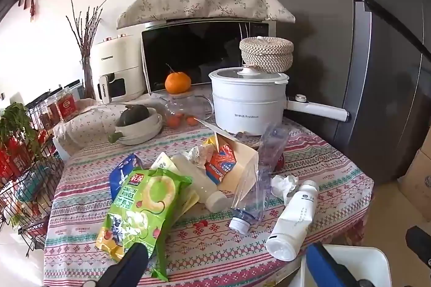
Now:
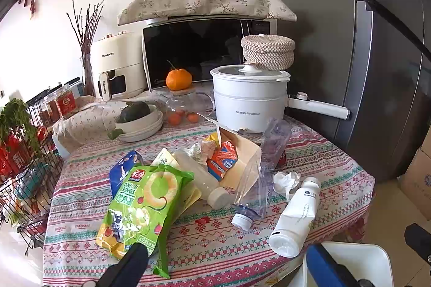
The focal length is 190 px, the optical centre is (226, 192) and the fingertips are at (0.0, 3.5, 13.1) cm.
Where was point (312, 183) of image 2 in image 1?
[310, 186]
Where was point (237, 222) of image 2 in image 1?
[235, 226]
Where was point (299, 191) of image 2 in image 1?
[296, 195]
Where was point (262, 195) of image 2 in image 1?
[259, 198]
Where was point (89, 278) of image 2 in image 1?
[89, 279]
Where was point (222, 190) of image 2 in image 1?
[220, 194]
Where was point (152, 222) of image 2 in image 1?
[150, 226]
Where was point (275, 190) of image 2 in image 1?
[273, 194]
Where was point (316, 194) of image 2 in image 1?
[313, 197]
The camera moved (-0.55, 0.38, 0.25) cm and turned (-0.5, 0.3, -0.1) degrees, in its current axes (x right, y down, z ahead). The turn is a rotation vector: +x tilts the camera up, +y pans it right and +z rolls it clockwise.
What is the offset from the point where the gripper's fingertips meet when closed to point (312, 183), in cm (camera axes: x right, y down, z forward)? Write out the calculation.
In image 1: (310, 186)
Lens distortion: small
Without the rotation = (310, 186) rotated by (0.5, -0.3, 0.1) degrees = (309, 185)
Shift in x = 309 - 312 = -3 px, too small to triangulate
Depth by eye: about 32.5 cm
Right of the camera: about 15.8 cm
Down from the camera: about -1.6 cm
Offset = (right, down, depth) - fingertips = (15.8, -1.6, 32.5) - (0.0, 3.5, 13.1) = (15.8, -5.1, 19.4) cm
Between the fingers? no
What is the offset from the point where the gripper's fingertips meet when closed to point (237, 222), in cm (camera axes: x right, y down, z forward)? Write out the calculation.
In image 1: (235, 226)
Lens distortion: small
Without the rotation = (235, 226) rotated by (0.5, -0.3, 0.1) degrees = (234, 224)
Shift in x = 234 - 237 = -3 px, too small to triangulate
Depth by eye: about 29.1 cm
Right of the camera = (x - centre x) * depth / focal length = (237 - 226) * 29.1 / 190 = 1.7 cm
Down from the camera = (y - centre y) * depth / focal length = (222 - 192) * 29.1 / 190 = 4.6 cm
Offset = (right, down, depth) - fingertips = (1.7, 4.6, 29.1) - (0.0, 3.5, 13.1) = (1.7, 1.1, 16.0) cm
Between the fingers? no
